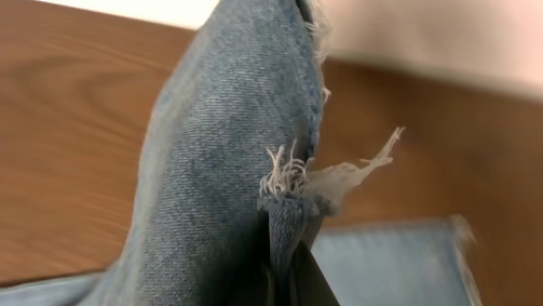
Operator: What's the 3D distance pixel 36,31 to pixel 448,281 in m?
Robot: 0.548
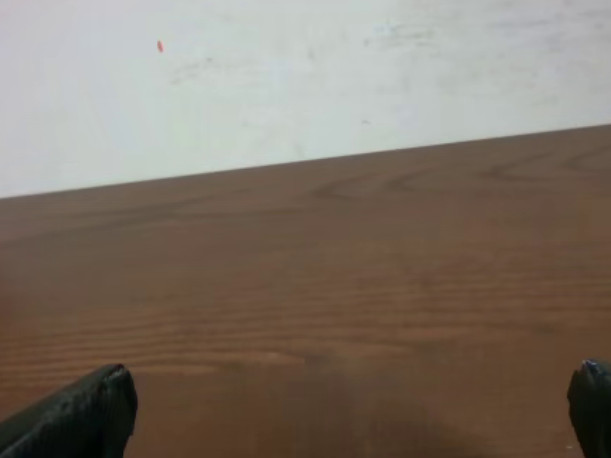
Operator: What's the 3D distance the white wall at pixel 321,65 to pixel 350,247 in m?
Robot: 0.255
